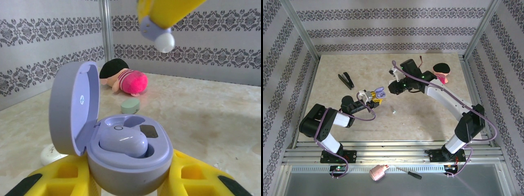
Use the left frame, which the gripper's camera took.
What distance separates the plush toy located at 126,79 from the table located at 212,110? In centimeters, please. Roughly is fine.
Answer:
approx 26 centimeters
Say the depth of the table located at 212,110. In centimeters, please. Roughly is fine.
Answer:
The depth is 42 centimeters.
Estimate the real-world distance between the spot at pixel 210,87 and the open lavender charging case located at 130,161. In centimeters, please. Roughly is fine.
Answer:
Approximately 57 centimeters.
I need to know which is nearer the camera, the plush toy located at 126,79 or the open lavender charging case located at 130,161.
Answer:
The open lavender charging case, I think.
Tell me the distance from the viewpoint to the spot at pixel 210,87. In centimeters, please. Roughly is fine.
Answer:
The spot at pixel 210,87 sits about 55 centimeters away.
